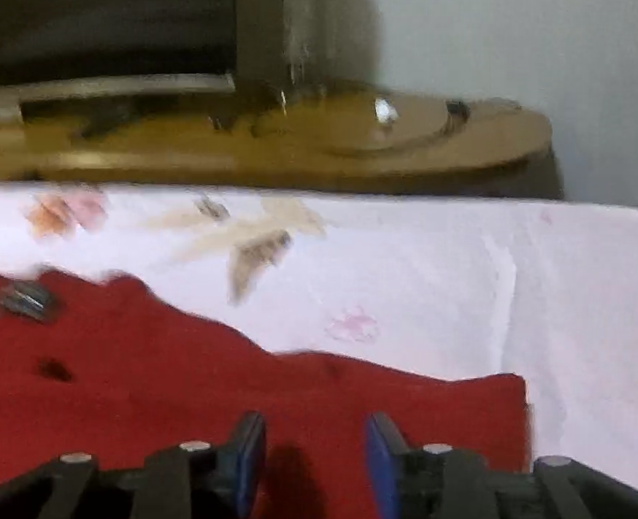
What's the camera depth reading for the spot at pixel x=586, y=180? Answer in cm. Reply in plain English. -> The range from the camera to the spot at pixel x=586, y=180 is 100.1 centimeters.
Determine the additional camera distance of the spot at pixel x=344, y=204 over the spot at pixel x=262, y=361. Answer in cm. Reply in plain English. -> The distance from the camera to the spot at pixel x=344, y=204 exceeds that to the spot at pixel x=262, y=361 by 15.5 centimeters.
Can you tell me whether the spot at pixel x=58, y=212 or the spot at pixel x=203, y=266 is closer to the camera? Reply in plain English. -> Of the spot at pixel x=58, y=212 and the spot at pixel x=203, y=266, nearest the camera position is the spot at pixel x=203, y=266.
